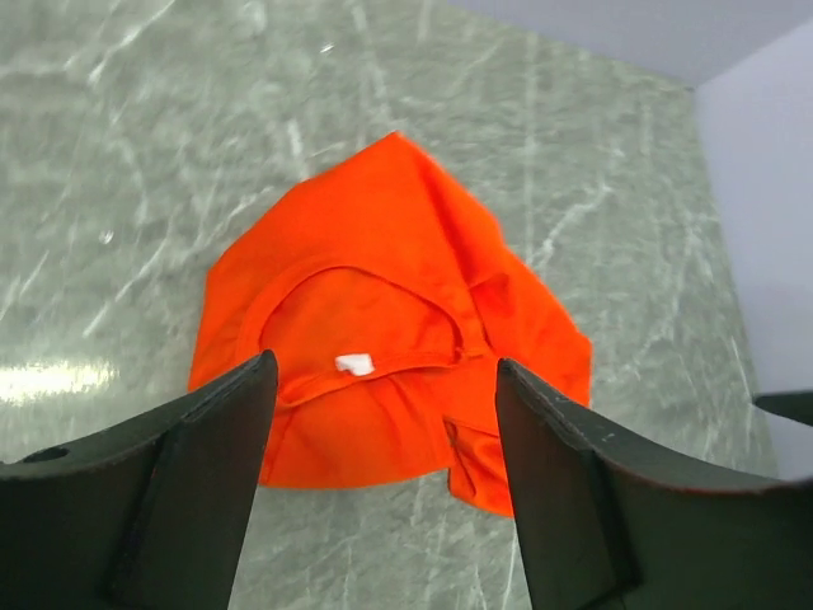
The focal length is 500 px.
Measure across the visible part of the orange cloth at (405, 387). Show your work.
Actual span ~ 31.6 cm
Endpoints: (269, 210), (503, 514)
Span in pixels = sqrt((503 - 269)**2 + (514 - 210)**2) = 384 px
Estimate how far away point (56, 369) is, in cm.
30.1
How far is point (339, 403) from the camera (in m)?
0.355
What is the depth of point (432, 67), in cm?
50.2
